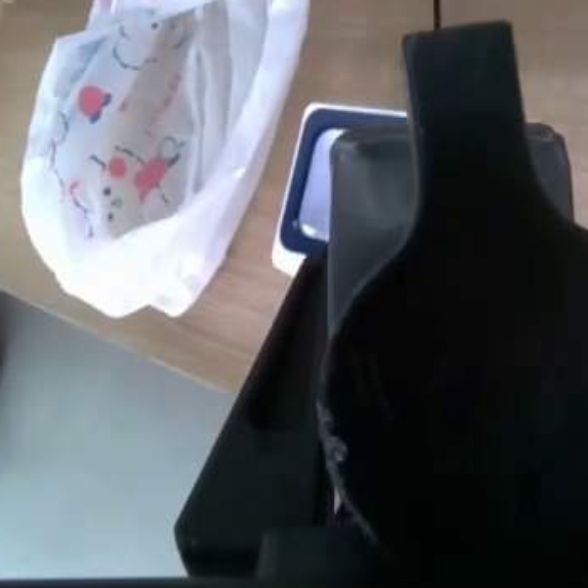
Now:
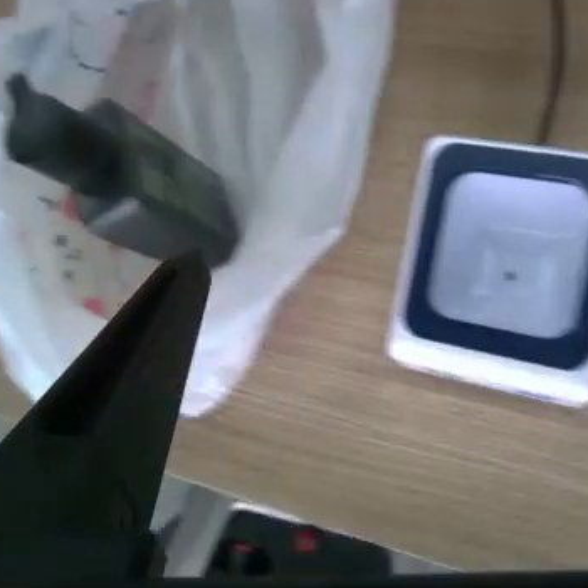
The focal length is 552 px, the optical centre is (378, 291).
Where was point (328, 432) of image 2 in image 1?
[254, 333]
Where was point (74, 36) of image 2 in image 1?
[119, 44]
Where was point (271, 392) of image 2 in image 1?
[221, 302]
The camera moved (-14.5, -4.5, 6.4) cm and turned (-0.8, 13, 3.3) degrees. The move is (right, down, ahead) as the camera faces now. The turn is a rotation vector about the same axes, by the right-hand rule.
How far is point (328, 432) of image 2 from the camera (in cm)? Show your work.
In image 1: (254, 333)
Lens distortion: small
Without the rotation = (254, 333) rotated by (0.8, -13, -3.3) degrees = (116, 340)
Disparity in x = 116 − 328 = -212 px
Pixels from centre = 116 − 378 = -262 px
Depth = (focal length × move right − pixels from centre × move ahead) / disparity = (552 × (-14.5) − (-262) × 6.4) / (-212) = (-8004 − (-1676.8)) / (-212) = -6327.2 / (-212) = 29.8 cm
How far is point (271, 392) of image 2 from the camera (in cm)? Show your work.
In image 1: (221, 302)
Lens distortion: small
Without the rotation = (221, 302) rotated by (0.8, -13, -3.3) degrees = (75, 309)
Disparity in x = 75 − 271 = -196 px
Pixels from centre = 75 − 378 = -303 px
Depth = (focal length × move right − pixels from centre × move ahead) / disparity = (552 × (-14.5) − (-303) × 6.4) / (-196) = (-8004 − (-1939.2)) / (-196) = -6064.8 / (-196) = 30.9 cm
